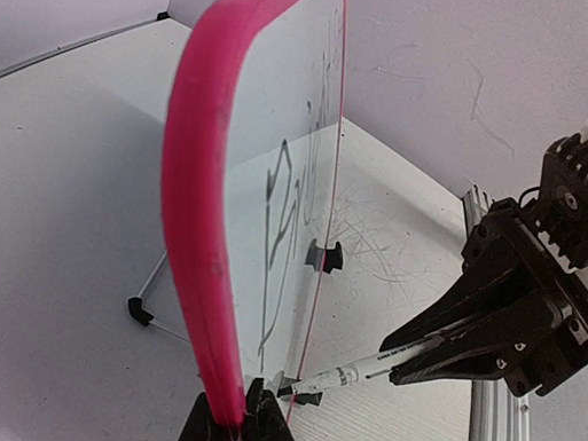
1. How far is the marker at <352, 375> displaced sideways from the gripper fingers (inches)? No need to be exact. Use signs: + is right.
2
2. What's the distance from my viewpoint to the marker at <352, 375> (inches)? No need to be exact.
6
